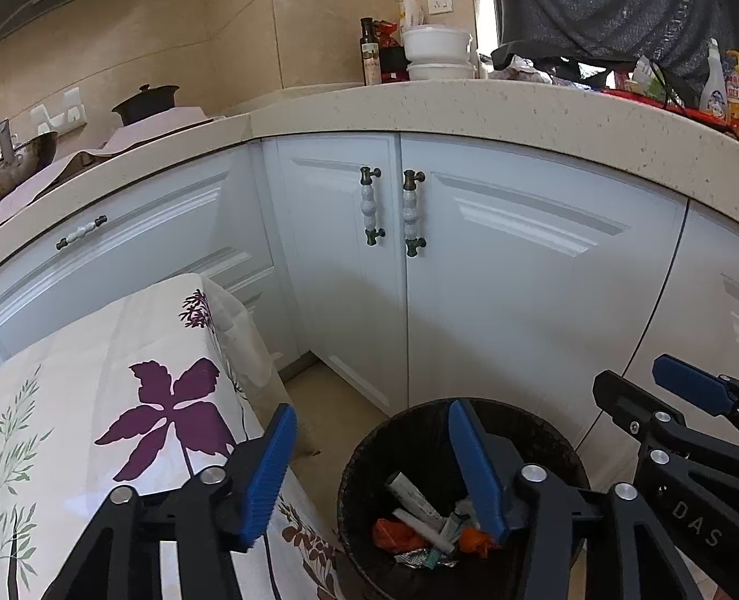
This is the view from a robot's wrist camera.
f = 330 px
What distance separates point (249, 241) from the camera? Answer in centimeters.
Looks like 73.7 cm.
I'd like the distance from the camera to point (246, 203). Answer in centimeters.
Around 69.1 cm.
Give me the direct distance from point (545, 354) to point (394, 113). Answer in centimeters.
My estimate is 34.5 cm.
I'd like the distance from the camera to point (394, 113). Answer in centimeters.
About 34.9 cm.
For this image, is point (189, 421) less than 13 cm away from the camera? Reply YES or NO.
NO
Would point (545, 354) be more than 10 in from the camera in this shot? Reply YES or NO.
YES
